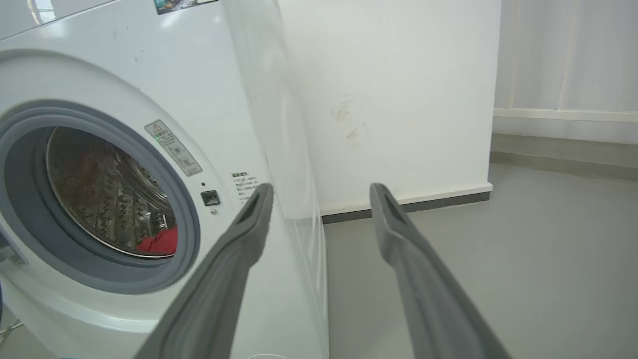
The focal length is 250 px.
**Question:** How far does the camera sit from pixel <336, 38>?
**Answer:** 31.1 inches

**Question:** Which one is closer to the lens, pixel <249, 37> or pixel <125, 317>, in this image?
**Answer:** Pixel <249, 37>

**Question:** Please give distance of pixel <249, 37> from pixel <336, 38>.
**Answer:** 22.5 inches

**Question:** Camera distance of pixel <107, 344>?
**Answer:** 19.1 inches

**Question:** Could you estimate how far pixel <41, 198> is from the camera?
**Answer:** 17.0 inches

